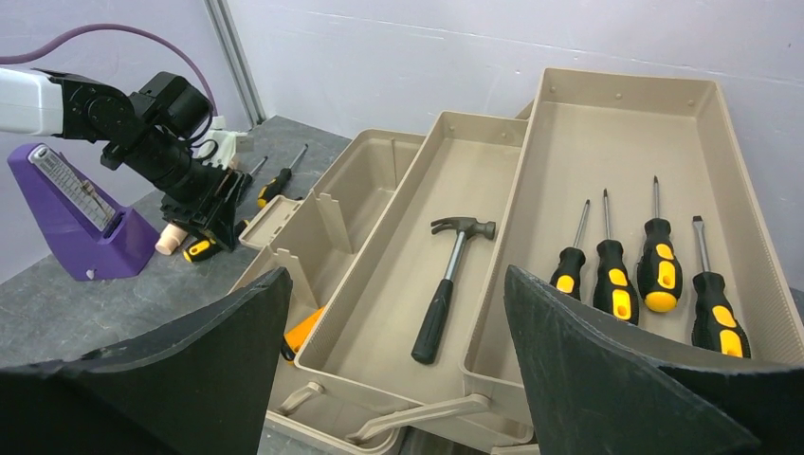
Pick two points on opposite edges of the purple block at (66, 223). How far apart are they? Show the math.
True size ~ 10.7 cm
Edge pixels: (49, 247), (97, 184)
Size in pixels = sqrt((97 - 49)**2 + (247 - 184)**2) = 79 px
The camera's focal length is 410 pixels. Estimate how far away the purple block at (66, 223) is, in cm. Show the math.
Distance from the camera = focal length * true size / size in pixels = 410 * 10.7 / 79 = 55.5 cm
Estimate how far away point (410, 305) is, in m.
0.369
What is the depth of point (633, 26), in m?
0.435
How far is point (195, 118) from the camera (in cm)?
48.7
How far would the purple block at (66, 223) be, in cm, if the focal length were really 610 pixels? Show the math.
Distance from the camera = focal length * true size / size in pixels = 610 * 10.7 / 79 = 82.6 cm
